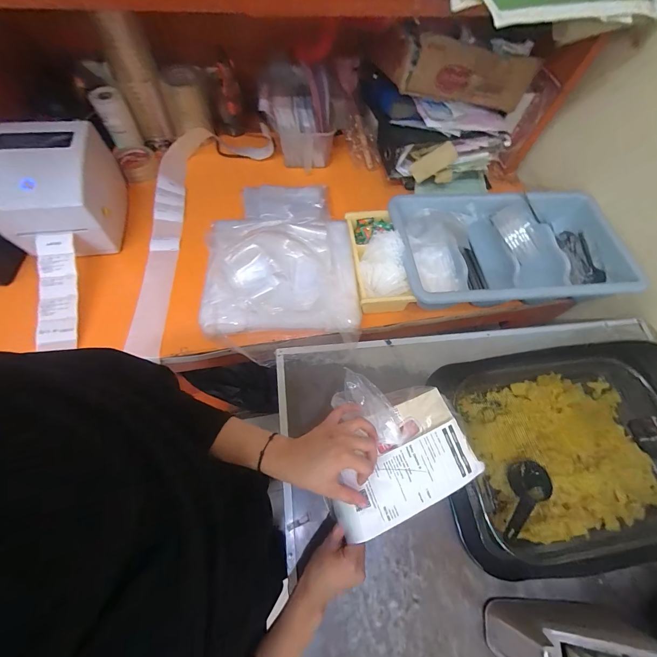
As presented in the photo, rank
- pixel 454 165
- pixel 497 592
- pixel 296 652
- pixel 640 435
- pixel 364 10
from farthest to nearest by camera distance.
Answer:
pixel 454 165, pixel 364 10, pixel 497 592, pixel 640 435, pixel 296 652

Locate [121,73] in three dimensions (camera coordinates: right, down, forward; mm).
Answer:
(-428, -527, 629)

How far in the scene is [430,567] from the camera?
0.444 meters

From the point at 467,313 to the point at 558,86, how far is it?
0.568m

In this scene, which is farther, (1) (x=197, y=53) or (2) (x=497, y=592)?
(1) (x=197, y=53)

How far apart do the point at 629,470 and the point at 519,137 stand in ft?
2.629

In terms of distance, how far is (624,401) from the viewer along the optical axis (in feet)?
1.822

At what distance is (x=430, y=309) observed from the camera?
0.650 metres

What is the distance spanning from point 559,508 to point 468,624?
0.209 m

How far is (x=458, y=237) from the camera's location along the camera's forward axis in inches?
26.40

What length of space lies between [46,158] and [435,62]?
0.743m

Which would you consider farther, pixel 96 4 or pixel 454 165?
pixel 454 165

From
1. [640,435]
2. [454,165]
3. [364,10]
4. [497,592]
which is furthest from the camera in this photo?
[454,165]

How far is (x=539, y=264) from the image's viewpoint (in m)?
0.665

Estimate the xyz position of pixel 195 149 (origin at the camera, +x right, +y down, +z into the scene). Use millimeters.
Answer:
(-336, -454, 771)

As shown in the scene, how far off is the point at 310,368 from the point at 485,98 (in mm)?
741

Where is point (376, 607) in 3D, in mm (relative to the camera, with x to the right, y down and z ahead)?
(67, 385, 421)

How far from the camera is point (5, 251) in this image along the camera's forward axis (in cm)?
54.9

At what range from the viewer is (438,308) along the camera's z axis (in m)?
0.657

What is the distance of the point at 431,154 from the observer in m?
0.733

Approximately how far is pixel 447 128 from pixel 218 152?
22.48 inches

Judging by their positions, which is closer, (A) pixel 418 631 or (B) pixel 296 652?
(B) pixel 296 652

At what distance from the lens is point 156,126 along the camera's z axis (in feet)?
2.410
